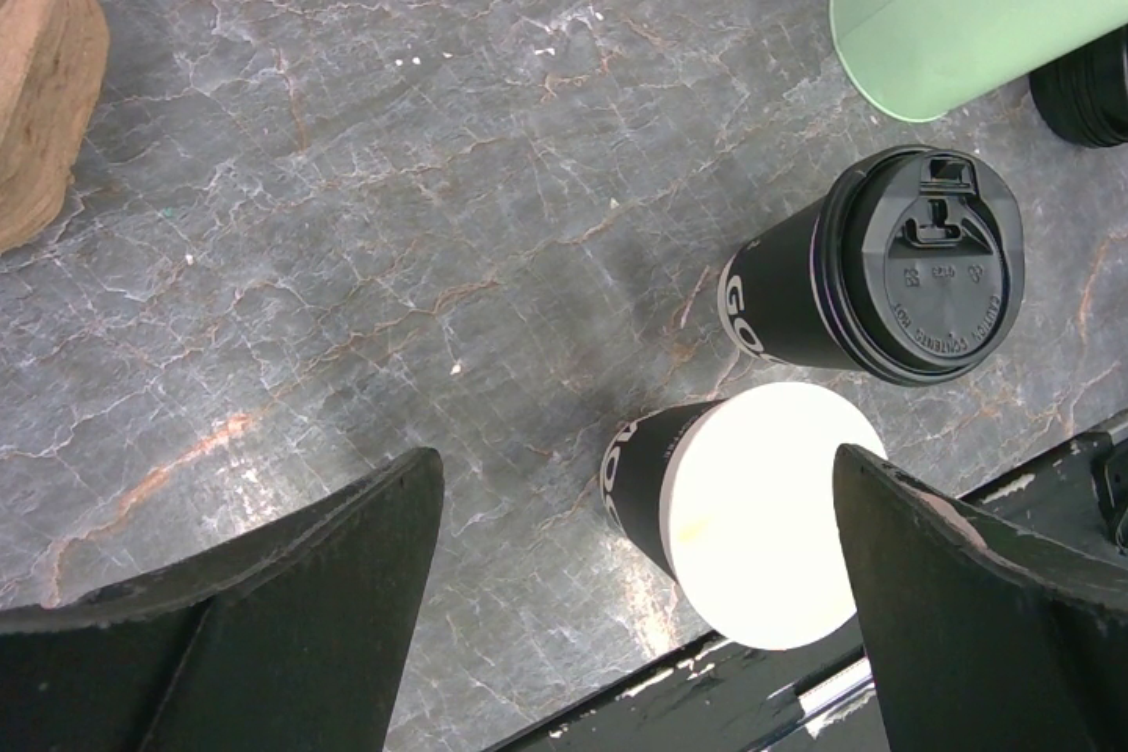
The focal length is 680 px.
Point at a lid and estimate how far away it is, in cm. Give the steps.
Pixel: (929, 243)
Edges: (932, 151), (932, 375)
Size in the image = 375 - 151 = 224 px
Real size ~ 7.9 cm
Distance from the camera = focal length * real size / size in the image = 680 * 7.9 / 224 = 24.0 cm
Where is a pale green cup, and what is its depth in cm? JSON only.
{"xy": [929, 54], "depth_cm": 33.4}
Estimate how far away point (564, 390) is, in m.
0.31
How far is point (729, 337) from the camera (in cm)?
34.2
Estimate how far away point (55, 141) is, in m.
0.20
